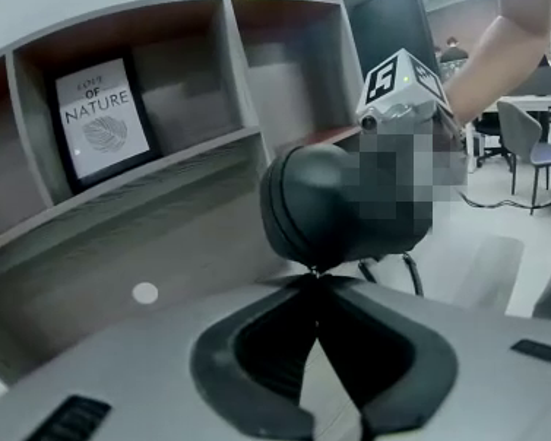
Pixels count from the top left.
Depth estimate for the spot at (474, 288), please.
0.300 m
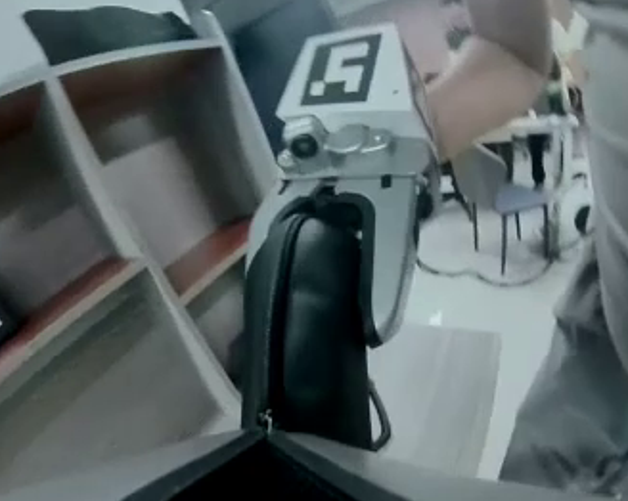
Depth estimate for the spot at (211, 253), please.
0.411 m
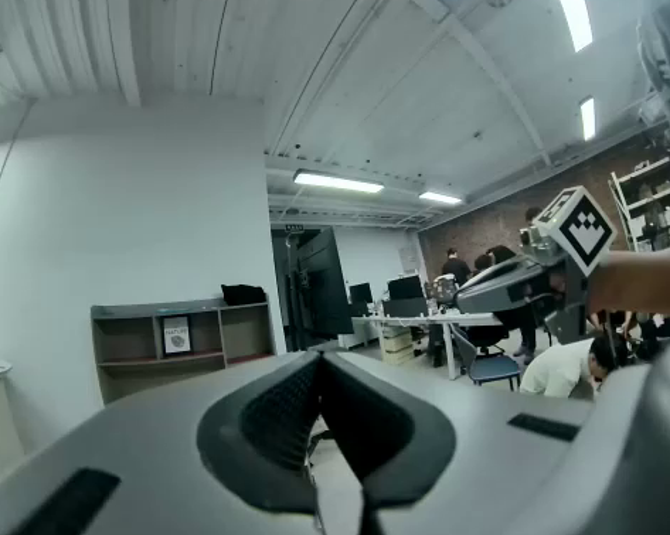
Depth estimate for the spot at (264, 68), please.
1.144 m
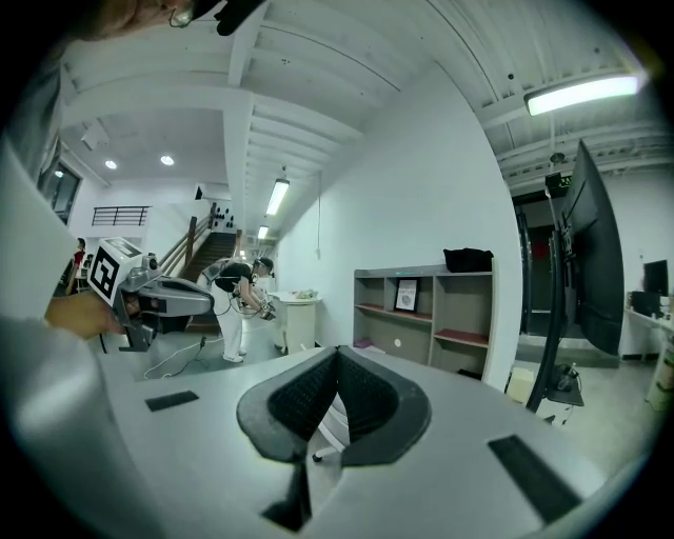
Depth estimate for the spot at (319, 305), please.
2.034 m
